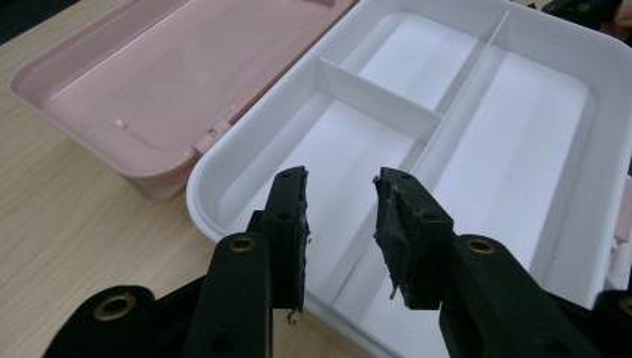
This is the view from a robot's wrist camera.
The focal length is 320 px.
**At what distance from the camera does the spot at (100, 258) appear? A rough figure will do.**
25 centimetres

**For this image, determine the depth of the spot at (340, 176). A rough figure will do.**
17 centimetres

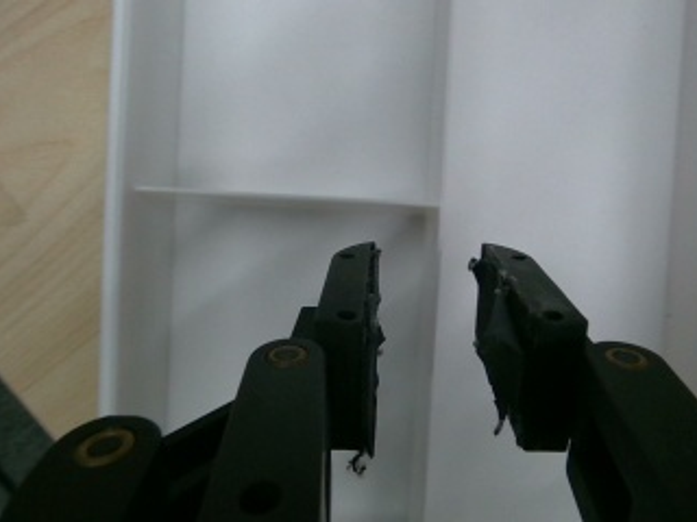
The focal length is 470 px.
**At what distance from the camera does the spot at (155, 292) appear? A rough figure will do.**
14 centimetres

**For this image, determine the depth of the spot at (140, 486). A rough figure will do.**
5 centimetres

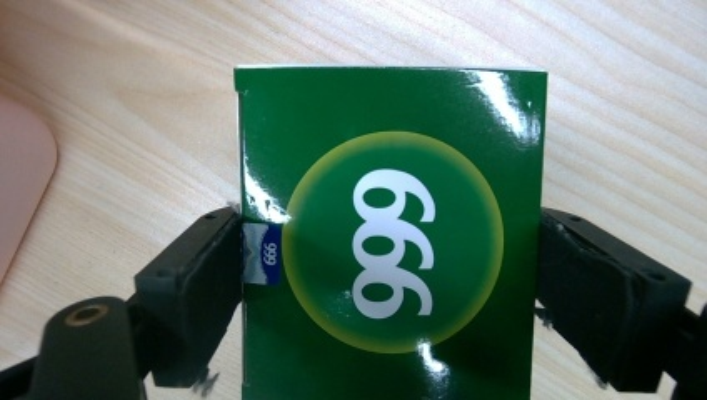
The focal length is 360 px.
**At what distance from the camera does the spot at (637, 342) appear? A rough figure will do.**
6 centimetres

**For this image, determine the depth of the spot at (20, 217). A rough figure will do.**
16 centimetres

